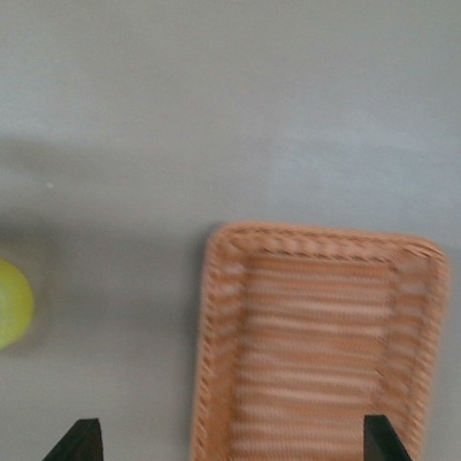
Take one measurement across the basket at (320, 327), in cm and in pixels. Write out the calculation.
Real size ≈ 24.3 cm
Opposite edges: (196, 370), (429, 391)
Apparent size = √((429 − 196)² + (391 − 370)²) = 234 px
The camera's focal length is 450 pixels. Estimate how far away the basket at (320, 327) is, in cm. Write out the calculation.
Depth = focal length × real size / apparent size = 450 × 24.3 / 234 = 46.7 cm
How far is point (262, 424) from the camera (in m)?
0.527
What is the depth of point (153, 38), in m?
0.478
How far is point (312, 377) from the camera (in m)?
0.519
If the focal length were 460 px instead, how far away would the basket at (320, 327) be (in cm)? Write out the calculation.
Depth = focal length × real size / apparent size = 460 × 24.3 / 234 = 47.8 cm
